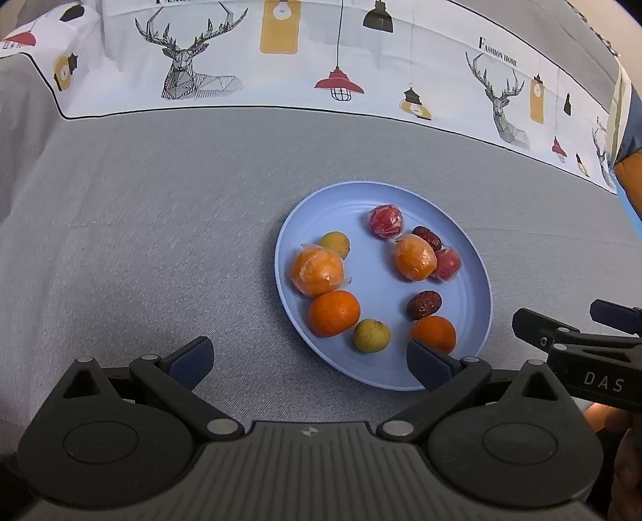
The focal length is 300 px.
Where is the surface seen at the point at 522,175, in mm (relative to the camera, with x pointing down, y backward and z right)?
(-169, -430, 384)

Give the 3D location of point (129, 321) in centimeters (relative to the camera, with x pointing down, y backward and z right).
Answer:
(4.1, -19.4, -13.9)

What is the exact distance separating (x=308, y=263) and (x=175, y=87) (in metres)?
0.36

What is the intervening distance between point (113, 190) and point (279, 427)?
0.30 metres

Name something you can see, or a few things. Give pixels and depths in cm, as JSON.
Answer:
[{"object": "grey tablecloth", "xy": [160, 240], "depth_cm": 23.6}, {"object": "light blue plate", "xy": [474, 280], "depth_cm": 25.8}]

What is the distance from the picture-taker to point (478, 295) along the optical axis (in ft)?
0.82

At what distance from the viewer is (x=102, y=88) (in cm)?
32.5

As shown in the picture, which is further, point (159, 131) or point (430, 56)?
point (430, 56)

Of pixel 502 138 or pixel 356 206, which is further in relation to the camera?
pixel 502 138

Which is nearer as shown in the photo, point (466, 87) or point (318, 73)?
point (318, 73)

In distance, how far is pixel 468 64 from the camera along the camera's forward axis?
435 mm

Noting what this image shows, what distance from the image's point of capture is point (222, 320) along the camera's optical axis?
8.36 inches

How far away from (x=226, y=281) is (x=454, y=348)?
0.20 meters

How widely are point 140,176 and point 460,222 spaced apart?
0.36 meters

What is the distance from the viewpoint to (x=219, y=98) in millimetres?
361

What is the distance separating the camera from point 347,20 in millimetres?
372

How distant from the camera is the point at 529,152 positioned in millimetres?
496

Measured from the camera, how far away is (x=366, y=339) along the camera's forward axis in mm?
204
